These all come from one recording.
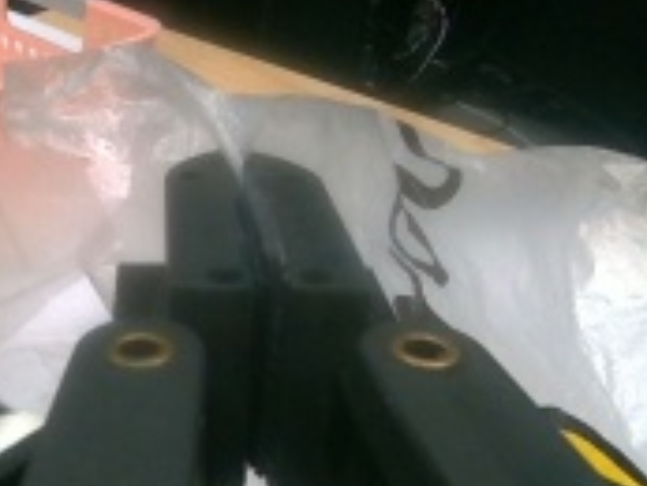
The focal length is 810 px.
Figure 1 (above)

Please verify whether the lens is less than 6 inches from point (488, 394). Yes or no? Yes.
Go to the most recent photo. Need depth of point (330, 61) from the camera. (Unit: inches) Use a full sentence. The range from the camera to point (330, 61) is 68.6 inches.
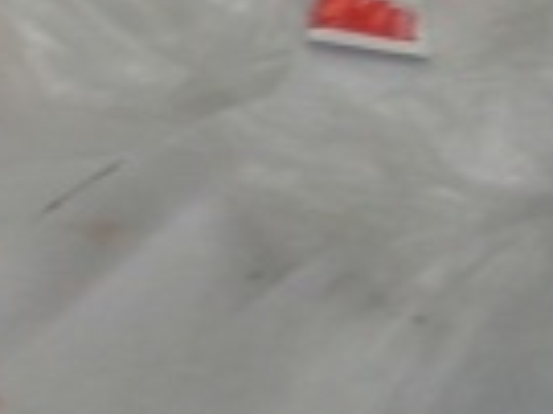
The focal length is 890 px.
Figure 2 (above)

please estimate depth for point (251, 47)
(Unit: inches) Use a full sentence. The depth of point (251, 47) is 9.4 inches.
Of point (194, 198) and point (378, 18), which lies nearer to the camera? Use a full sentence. Of point (194, 198) and point (378, 18), the one in front from the camera's view is point (194, 198).
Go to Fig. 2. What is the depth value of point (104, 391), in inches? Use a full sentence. Point (104, 391) is at a depth of 7.3 inches.
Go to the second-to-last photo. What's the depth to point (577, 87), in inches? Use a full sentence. The camera is separated from point (577, 87) by 72.7 inches.
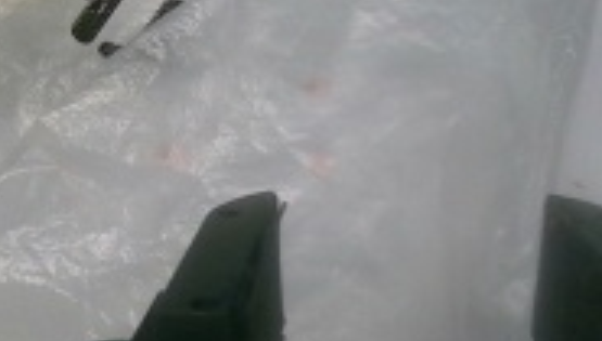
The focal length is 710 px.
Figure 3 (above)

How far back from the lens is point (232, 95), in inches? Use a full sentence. Relative to the camera, point (232, 95) sits at a depth of 6.9 inches.
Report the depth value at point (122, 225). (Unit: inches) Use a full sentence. Point (122, 225) sits 6.0 inches from the camera.
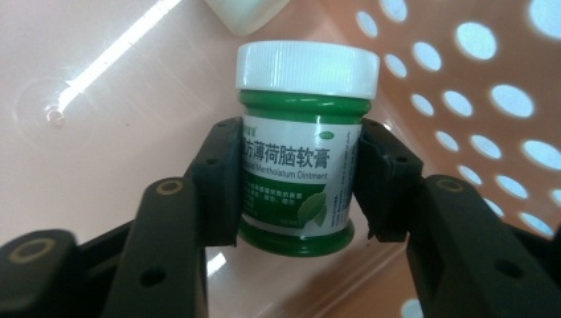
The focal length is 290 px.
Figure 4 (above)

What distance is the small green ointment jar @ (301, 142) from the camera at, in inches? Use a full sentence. Along the camera's viewing axis, the small green ointment jar @ (301, 142) is 3.2 inches out.
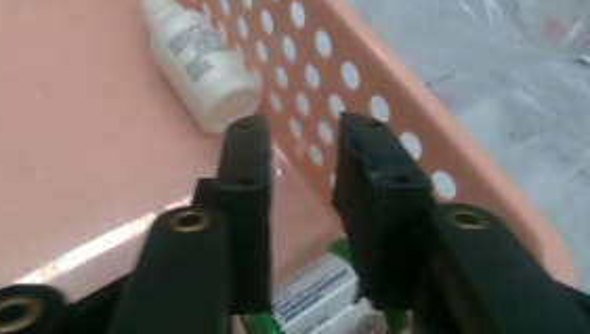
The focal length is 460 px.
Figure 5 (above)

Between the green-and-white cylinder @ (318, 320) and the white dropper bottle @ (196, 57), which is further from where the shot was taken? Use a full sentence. Of the white dropper bottle @ (196, 57) and the green-and-white cylinder @ (318, 320), the one farther from the camera is the white dropper bottle.
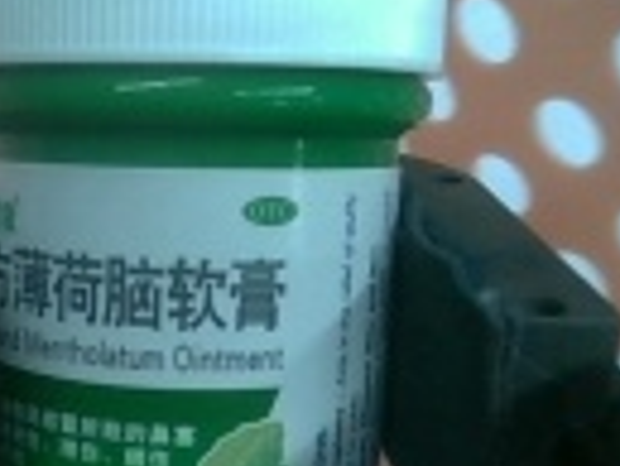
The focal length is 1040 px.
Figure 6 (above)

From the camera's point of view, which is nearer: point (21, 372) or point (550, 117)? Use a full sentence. Comparing how far point (21, 372) and point (550, 117) are from the camera, the nearer is point (21, 372).
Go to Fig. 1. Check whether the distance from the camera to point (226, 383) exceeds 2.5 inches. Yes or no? Yes.
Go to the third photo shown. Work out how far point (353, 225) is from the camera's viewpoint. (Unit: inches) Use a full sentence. The estimated depth of point (353, 225) from the camera is 5.4 inches.
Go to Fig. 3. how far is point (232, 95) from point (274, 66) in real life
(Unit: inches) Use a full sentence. The direct distance between point (274, 66) and point (232, 95) works out to 0.5 inches.
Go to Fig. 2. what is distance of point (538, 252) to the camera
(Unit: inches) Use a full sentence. Point (538, 252) sits 8.2 inches from the camera.
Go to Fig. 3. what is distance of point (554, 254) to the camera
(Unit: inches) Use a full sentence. The distance from the camera to point (554, 254) is 3.6 inches.
